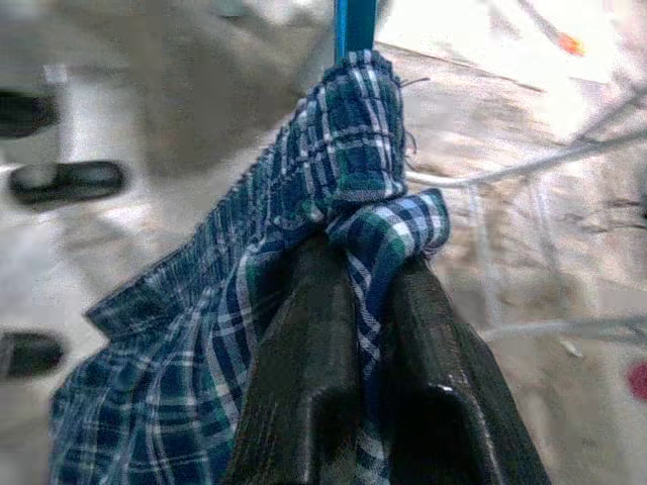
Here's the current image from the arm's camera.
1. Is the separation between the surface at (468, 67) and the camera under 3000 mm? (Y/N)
Y.
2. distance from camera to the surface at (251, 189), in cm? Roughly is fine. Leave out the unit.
12
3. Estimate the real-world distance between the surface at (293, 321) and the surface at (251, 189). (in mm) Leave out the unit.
69
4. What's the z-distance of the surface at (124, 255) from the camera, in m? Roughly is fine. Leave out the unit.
0.74
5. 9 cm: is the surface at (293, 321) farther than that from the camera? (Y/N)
N.
